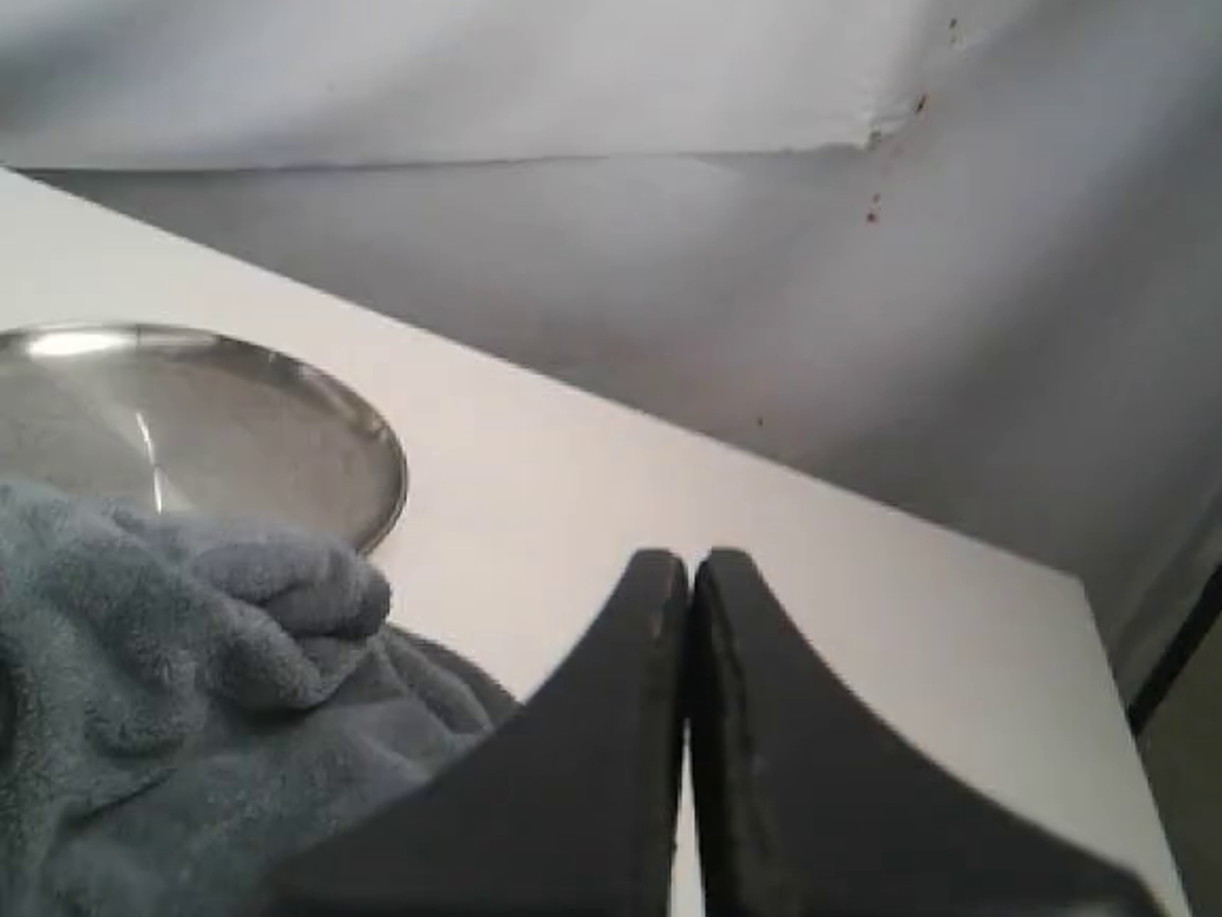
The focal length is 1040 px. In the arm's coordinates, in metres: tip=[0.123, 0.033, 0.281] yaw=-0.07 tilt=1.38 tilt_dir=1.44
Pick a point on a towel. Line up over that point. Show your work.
Towel: at (170, 704)
Going straight down, the gripper lands: below the image
Gap right in the image ≈ -0.103 m
Gap up in the image ≈ 0.164 m
Image right, in the arm's axes = (cos(yaw), sin(yaw)) = (cos(-0.07), sin(-0.07)) = (0.998, -0.070)
Image up, in the arm's axes = (-sin(yaw), cos(yaw)) = (0.070, 0.998)
Move = gap right × image right + gap up × image up = -0.103 × (0.998, -0.070) + 0.164 × (0.070, 0.998) = (-0.091, 0.171) m
New position = tip + move = (0.123, 0.033) + (-0.091, 0.171) = (0.032, 0.204) m
Distance to move = √((-0.091)² + 0.171²) = 0.194 m
Already lined up (within 0.02 m)? 0.194 ≥ 0.02, so no
